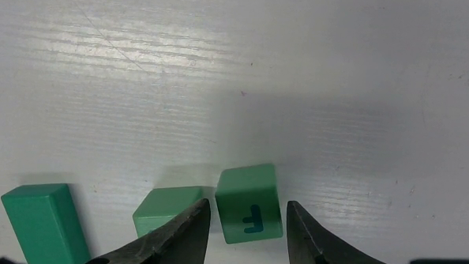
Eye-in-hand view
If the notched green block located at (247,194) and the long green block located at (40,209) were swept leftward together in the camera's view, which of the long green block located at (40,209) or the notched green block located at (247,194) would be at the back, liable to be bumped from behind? the notched green block
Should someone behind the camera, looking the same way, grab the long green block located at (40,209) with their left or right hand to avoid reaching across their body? left
